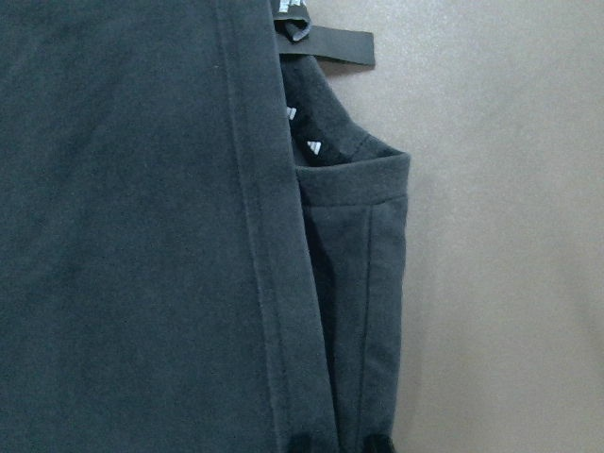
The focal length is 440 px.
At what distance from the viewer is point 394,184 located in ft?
0.518

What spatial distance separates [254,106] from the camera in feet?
0.555

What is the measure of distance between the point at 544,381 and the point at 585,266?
4.6 cm

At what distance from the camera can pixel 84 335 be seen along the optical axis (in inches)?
6.24

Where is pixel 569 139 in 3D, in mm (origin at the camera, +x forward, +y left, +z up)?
(175, -107, 35)

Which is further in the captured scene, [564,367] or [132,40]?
[132,40]

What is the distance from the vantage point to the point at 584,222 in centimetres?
16.8

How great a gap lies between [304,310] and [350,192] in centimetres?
4.5

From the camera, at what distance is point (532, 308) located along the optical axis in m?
0.162

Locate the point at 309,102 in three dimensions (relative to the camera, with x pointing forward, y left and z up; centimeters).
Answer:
(17.6, -0.2, 5.0)

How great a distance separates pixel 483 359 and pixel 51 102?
0.197 m

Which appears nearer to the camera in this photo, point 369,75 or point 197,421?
point 197,421

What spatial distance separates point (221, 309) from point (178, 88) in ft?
0.292

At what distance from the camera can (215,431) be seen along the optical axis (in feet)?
0.493

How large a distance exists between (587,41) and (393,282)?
13.5 cm

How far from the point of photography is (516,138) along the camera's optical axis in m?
0.176

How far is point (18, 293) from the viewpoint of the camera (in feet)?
0.532

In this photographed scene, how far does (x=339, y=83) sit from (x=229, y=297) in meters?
0.099

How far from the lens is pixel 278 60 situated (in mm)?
173

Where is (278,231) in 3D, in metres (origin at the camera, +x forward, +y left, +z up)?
(0.160, 0.009, -0.002)
